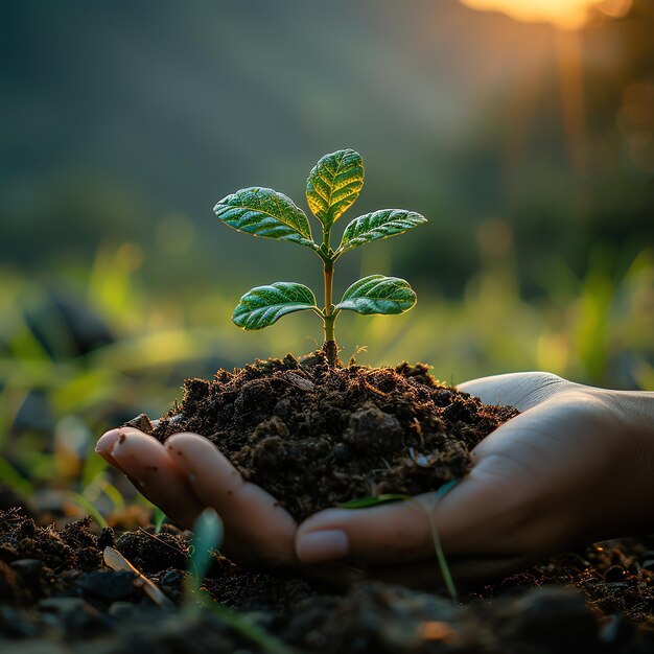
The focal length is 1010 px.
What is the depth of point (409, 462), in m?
0.285
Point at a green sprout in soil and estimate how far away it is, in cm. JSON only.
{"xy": [297, 229], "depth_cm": 33.6}
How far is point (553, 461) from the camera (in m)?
0.287
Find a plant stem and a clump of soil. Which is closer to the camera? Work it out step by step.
Plant stem: at (329, 301), depth ≈ 33.7 cm
Clump of soil: at (334, 429), depth ≈ 30.1 cm
Comparison: 30.1 < 33.7
Answer: clump of soil
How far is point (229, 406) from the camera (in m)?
0.320
